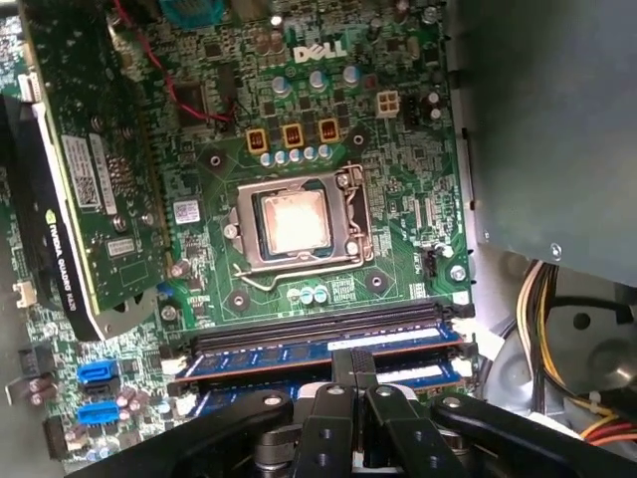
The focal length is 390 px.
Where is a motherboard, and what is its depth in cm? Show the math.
Location: (271, 183)
Edge pixels: (7, 237), (459, 191)
Apparent size = sqrt((459 - 7)^2 + (237 - 191)^2) = 454 px
Actual size ≈ 24.2 cm
Depth = focal length * actual size / apparent size = 390 * 24.2 / 454 = 20.8 cm
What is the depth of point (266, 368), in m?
0.186
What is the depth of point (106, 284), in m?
0.148
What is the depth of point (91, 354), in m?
0.217
